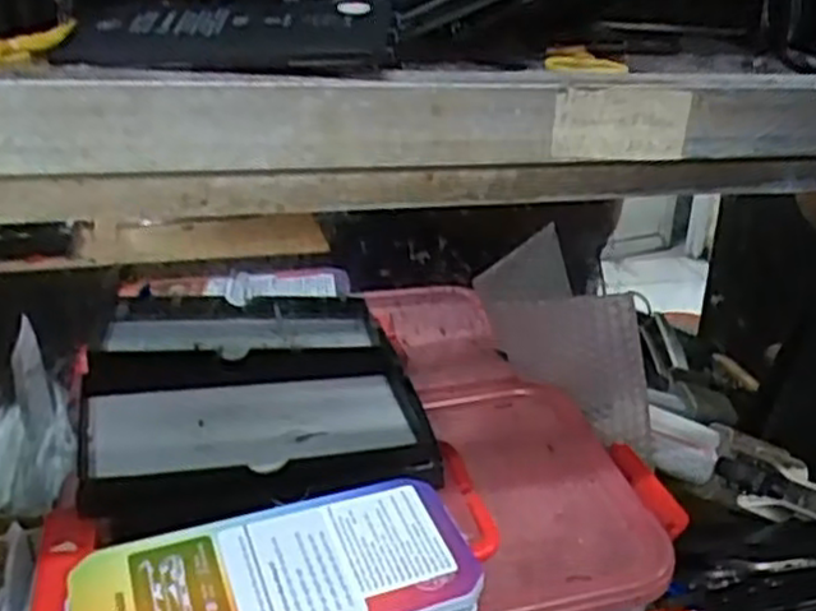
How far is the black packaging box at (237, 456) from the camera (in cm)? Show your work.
Opposite edges: (76, 460), (437, 442)
Real span ≈ 20.9 cm
Apparent span = √((437 - 76)² + (460 - 442)²) = 361 px
Focal length ≈ 890 px
Depth = focal length × real span / apparent span = 890 × 20.9 / 361 = 51.5 cm
